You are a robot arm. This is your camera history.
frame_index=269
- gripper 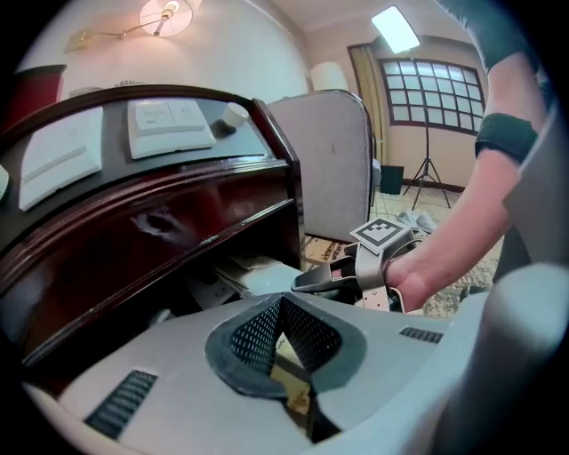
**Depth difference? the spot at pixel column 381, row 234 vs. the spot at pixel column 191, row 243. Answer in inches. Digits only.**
1.9

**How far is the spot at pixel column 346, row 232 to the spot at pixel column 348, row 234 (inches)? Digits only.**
0.5

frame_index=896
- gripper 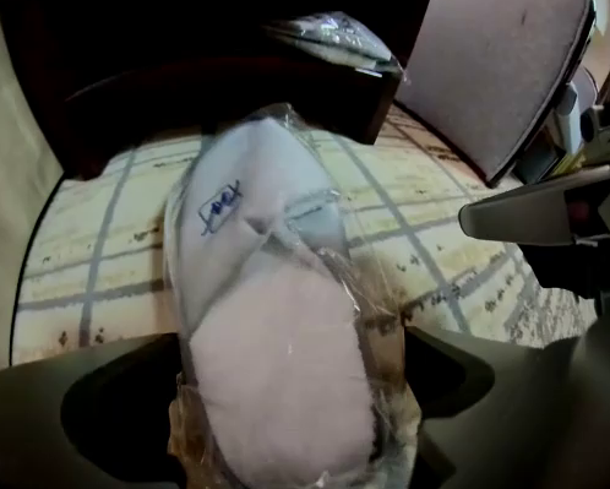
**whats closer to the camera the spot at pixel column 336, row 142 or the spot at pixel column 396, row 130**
spot at pixel column 336, row 142

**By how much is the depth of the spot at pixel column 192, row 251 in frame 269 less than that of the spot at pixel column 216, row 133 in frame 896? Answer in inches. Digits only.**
5.3

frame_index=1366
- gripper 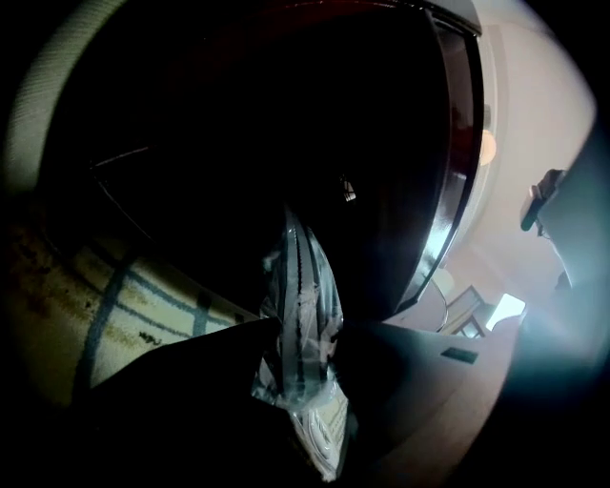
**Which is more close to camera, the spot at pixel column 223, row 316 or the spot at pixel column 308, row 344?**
spot at pixel column 308, row 344

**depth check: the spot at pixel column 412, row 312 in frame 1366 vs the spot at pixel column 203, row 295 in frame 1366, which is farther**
spot at pixel column 412, row 312 in frame 1366

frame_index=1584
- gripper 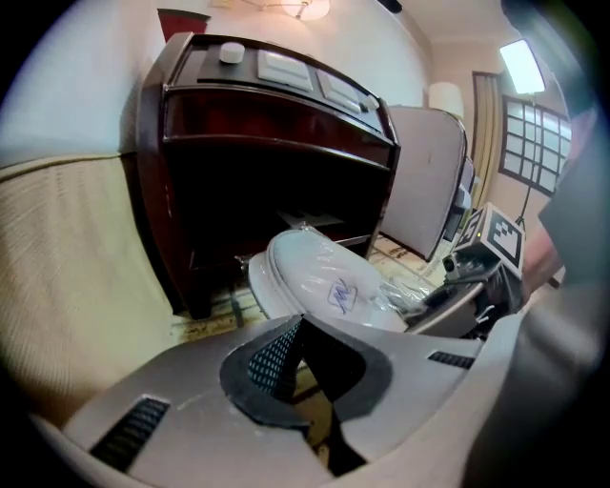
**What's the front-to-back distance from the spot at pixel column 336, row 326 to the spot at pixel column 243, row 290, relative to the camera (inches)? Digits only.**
9.3

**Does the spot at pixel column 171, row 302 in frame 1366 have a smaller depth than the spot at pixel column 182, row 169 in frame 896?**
yes

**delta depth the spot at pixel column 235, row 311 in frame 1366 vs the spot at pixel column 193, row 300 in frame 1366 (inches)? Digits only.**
2.6

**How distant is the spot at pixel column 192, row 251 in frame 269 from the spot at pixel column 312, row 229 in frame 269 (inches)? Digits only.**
24.1

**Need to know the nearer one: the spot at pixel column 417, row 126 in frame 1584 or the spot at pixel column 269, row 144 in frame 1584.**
spot at pixel column 269, row 144 in frame 1584

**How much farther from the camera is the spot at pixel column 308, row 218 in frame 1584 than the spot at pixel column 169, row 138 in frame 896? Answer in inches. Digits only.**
8.7

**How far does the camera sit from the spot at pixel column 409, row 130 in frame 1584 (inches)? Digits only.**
18.4

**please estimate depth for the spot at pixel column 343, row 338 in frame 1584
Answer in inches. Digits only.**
2.8

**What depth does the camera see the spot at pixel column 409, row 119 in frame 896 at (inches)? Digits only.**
19.3

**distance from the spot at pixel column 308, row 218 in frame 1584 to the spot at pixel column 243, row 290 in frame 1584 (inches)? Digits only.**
11.1

